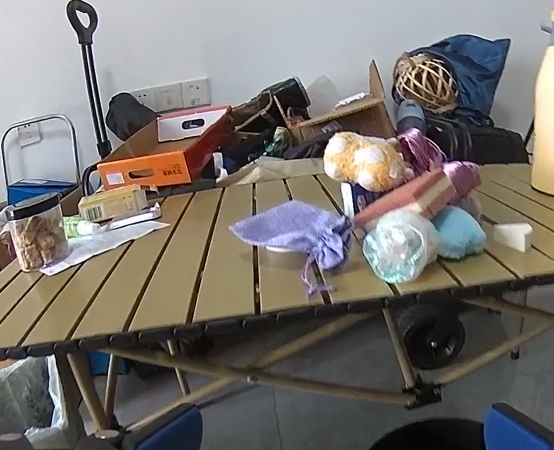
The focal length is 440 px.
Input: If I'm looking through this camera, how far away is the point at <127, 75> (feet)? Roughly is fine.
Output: Estimated at 4 feet.
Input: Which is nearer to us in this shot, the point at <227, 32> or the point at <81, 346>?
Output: The point at <81, 346>, it seems.
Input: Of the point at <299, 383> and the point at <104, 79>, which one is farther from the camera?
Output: Farther: the point at <104, 79>
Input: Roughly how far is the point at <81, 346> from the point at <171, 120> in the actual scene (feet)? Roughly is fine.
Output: Approximately 3 feet.
